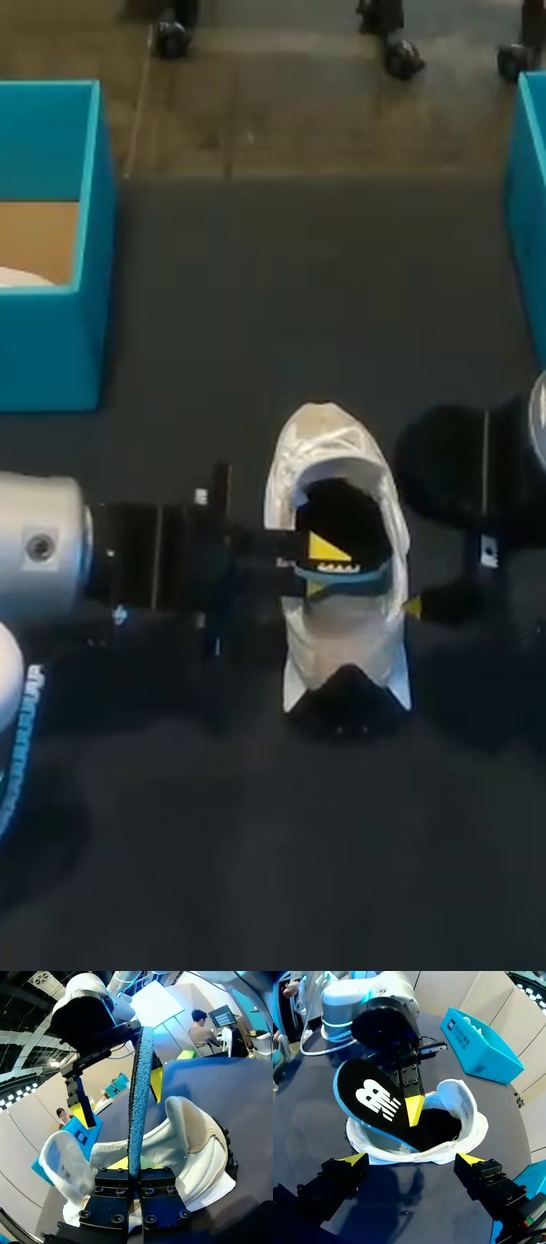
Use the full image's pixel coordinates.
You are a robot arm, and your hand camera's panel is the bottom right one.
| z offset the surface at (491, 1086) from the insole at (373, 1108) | 0.303 m. |
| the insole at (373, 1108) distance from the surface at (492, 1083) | 0.500 m. |
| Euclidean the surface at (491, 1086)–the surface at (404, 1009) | 0.440 m. |
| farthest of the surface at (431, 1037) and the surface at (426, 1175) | The surface at (431, 1037). |
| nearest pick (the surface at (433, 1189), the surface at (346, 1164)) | The surface at (346, 1164). |
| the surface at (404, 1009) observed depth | 0.110 m. |
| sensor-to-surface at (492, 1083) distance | 0.408 m. |
